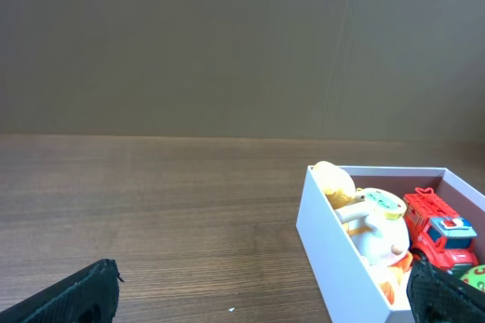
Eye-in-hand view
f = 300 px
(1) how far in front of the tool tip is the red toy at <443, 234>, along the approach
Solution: I'd say 176 millimeters.
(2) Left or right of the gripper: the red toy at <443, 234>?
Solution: I'd say right.
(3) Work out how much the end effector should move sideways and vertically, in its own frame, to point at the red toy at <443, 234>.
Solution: Go 182 millimeters to the right and 123 millimeters down.
